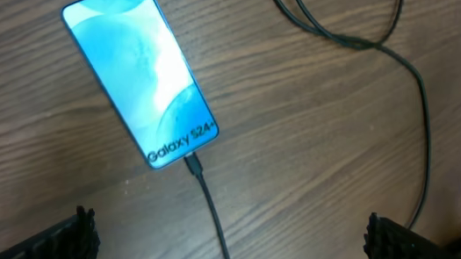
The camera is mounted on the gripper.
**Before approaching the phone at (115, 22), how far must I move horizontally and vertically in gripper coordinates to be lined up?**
It's 100 mm left and 47 mm up in the gripper's frame.

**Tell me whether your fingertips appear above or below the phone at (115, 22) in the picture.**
In the picture, the fingertips are below the phone at (115, 22).

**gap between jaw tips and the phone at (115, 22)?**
About 213 mm straight-line.

